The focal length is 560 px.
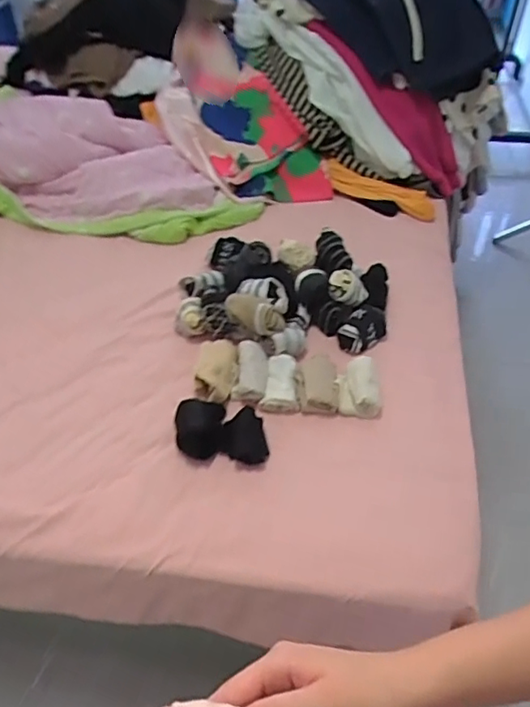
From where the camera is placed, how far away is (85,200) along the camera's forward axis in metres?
1.307

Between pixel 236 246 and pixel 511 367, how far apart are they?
1039mm

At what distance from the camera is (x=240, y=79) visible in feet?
4.828

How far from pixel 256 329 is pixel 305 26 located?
35.16 inches

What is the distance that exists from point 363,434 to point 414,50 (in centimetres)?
103.0

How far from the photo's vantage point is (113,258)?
3.952 ft

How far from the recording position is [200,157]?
53.08 inches

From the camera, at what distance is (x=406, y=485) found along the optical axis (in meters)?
0.861

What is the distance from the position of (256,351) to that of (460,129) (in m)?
0.892

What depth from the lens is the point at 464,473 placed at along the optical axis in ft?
2.839

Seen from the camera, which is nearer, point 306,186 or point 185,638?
point 185,638

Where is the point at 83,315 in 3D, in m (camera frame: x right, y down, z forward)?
(-0.359, -0.074, 1.105)

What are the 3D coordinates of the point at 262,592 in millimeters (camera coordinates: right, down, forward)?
(-3, 327, 766)

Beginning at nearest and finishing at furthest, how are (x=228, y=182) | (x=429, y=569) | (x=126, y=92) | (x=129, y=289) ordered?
1. (x=429, y=569)
2. (x=129, y=289)
3. (x=228, y=182)
4. (x=126, y=92)

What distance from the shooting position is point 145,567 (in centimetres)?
78.5

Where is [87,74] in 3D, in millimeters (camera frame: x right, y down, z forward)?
(-483, -759, 1526)

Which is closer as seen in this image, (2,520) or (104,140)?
(2,520)

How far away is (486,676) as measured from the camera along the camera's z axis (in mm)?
315

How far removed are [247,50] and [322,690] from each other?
1551 mm

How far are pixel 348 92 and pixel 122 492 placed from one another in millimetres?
1062

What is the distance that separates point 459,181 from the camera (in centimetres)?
148.7

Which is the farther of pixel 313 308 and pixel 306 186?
pixel 306 186

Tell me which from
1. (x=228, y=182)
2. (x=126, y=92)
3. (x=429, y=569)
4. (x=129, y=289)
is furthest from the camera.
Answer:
(x=126, y=92)
